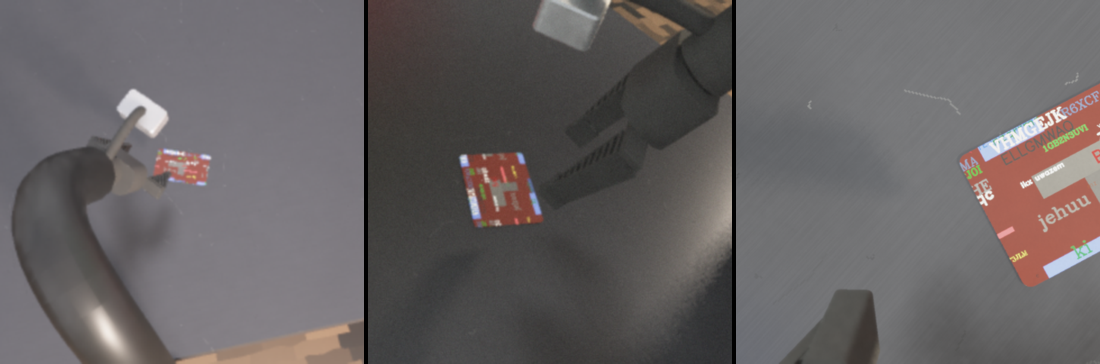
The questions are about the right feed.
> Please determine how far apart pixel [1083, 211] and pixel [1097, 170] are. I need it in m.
I get 0.016 m.
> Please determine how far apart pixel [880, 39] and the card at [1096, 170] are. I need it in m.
I get 0.099 m.
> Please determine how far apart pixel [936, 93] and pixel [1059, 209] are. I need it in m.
I get 0.065 m.
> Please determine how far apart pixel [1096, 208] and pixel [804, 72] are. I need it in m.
I get 0.125 m.
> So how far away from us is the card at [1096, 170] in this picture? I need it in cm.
It's roughly 16.5 cm from the lens.
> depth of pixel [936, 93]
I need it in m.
About 0.183 m from the camera.
